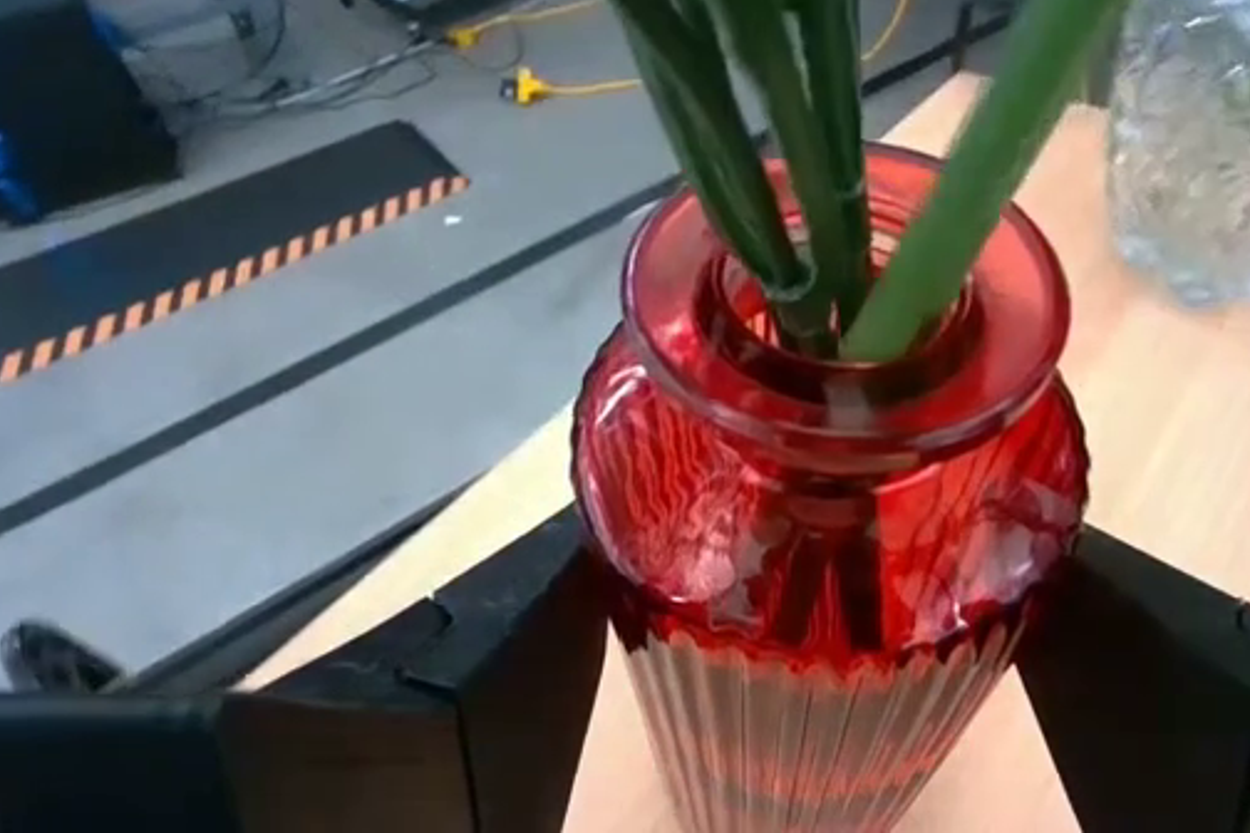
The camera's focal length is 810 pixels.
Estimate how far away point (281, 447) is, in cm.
161.4
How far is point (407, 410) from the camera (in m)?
1.664
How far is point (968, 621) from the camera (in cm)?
7.5
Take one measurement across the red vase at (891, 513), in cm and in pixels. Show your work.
Real size: about 5.0 cm
Edges: (584, 513), (1080, 513)
Size in pixels = 1080 - 584 = 496 px
